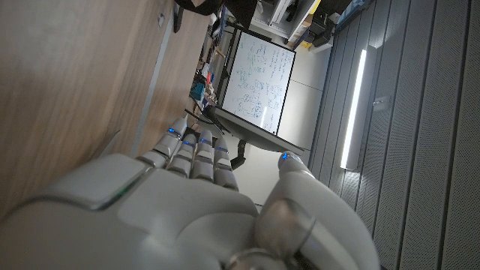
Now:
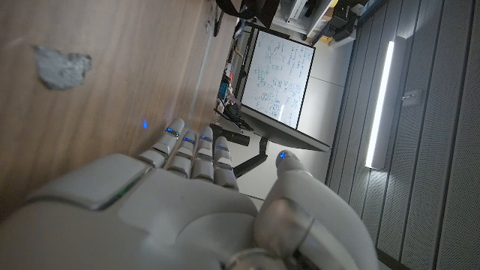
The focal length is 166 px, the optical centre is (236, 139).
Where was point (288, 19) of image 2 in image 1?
[270, 23]
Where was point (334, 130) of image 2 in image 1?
[313, 132]
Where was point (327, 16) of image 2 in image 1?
[307, 22]
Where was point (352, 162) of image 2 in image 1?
[328, 164]
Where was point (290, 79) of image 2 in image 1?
[272, 81]
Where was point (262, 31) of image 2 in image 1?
[244, 32]
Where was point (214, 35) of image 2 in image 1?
[174, 31]
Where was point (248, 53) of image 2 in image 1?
[230, 54]
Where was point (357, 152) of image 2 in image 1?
[333, 154]
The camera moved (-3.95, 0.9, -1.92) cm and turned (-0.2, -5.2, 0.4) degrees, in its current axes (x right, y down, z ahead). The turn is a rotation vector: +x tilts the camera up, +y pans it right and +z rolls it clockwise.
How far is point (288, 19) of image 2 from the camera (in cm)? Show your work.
Same point in image 1: (270, 23)
Lens distortion: small, but non-square pixels can throw off triangulation
Depth by eye ≈ 214.4 cm
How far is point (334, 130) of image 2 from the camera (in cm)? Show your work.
Same point in image 1: (313, 132)
Lens distortion: small
With the camera's turn undone = (313, 132) rotated by (0.2, 5.2, -0.4) degrees = (332, 130)
Parallax in x = 332 - 334 = -2 px, too small to triangulate
Depth by eye ≈ 235.1 cm
